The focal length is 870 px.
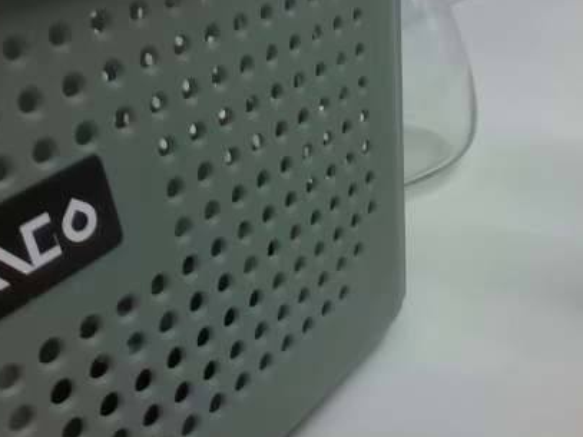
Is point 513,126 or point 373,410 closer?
point 373,410

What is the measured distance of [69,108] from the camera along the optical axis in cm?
17.5

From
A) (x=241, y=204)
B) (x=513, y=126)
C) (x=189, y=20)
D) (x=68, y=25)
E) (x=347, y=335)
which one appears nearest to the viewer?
(x=68, y=25)

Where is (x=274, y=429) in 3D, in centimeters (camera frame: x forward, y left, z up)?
(25.6, 0.5, -6.2)

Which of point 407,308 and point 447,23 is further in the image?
point 447,23

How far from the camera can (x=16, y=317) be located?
0.17 metres

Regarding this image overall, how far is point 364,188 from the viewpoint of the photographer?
0.27m

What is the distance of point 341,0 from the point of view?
243 millimetres

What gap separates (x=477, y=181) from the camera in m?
0.43

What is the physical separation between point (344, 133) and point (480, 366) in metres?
0.10

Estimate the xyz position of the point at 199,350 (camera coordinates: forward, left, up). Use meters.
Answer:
(0.220, 0.023, -0.033)

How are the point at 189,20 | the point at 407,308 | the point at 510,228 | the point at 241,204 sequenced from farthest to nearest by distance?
the point at 510,228, the point at 407,308, the point at 241,204, the point at 189,20

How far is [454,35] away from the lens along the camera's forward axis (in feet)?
1.42

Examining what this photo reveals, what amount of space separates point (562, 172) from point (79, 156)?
0.31m

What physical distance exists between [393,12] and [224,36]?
0.261ft

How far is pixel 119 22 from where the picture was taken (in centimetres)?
18.1

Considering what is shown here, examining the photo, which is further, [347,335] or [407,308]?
[407,308]

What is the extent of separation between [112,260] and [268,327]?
0.06m

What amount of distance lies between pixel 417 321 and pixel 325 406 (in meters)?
0.06

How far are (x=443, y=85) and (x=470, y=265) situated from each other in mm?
112

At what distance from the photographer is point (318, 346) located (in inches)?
10.47

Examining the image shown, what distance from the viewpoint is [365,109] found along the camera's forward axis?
26.5 cm

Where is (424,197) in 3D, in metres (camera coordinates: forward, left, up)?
(0.424, -0.065, 0.010)
